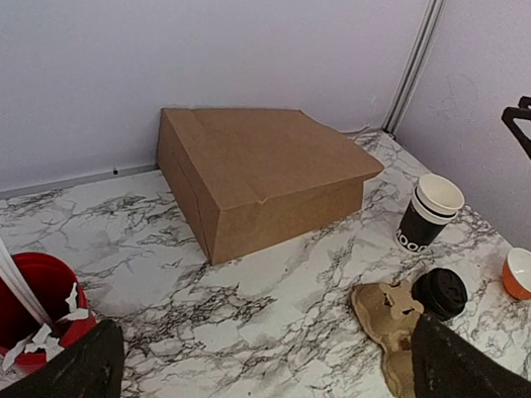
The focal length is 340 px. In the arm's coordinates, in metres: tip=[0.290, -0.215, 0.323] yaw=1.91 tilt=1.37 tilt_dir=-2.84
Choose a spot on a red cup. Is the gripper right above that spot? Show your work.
Red cup: at (6, 322)
Where the gripper would land: below the image
Error right in the image: about -0.219 m
Error up in the image: about 0.061 m
Image right, in the arm's axes = (cos(yaw), sin(yaw)) = (cos(1.91), sin(1.91)) = (-0.333, 0.943)
Image up, in the arm's axes = (-sin(yaw), cos(yaw)) = (-0.943, -0.333)
Move = error right * image right + error up * image up = -0.219 * (-0.333, 0.943) + 0.061 * (-0.943, -0.333) = (0.015, -0.227) m
New position = tip + move = (0.290, -0.215) + (0.015, -0.227) = (0.305, -0.442) m
Distance to move = sqrt(0.015^2 + (-0.227)^2) = 0.227 m
Lined up (within 0.02 m)? 0.227 >= 0.02, so no
